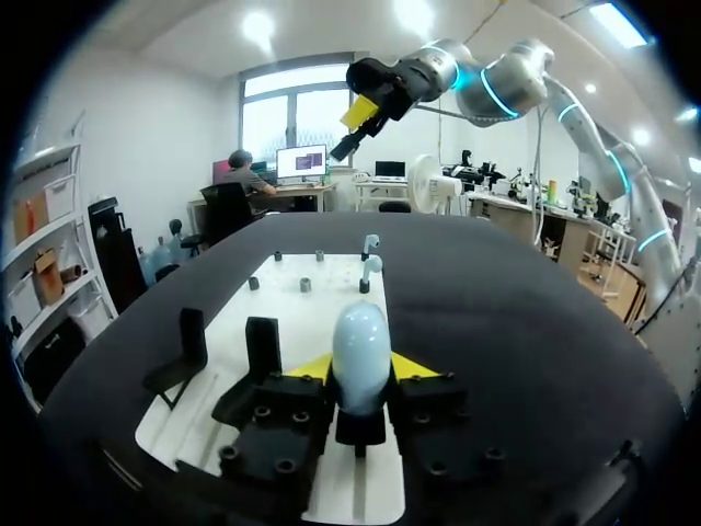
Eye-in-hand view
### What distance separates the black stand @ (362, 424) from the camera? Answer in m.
0.074 m

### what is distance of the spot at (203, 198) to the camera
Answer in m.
2.119 m

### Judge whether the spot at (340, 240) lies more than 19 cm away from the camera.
yep

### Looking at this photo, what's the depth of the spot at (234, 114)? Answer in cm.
233.1 cm

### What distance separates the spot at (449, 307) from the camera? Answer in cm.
21.1 cm

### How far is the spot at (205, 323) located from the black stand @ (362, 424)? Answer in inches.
7.1 in

